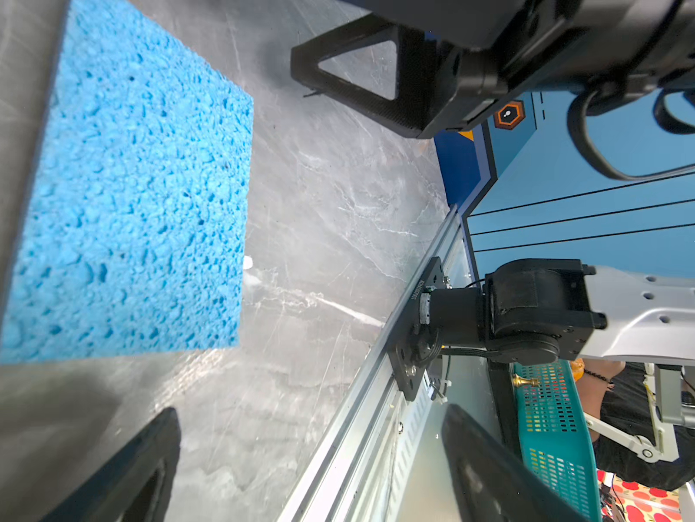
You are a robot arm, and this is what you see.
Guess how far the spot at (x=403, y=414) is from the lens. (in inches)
12.0 in.
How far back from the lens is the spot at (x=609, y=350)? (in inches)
10.5 in.
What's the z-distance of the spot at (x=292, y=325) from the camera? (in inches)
7.2 in.
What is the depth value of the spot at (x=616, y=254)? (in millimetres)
555 mm.
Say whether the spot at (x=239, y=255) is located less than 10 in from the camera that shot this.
Yes.
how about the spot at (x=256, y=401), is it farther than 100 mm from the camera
Yes.
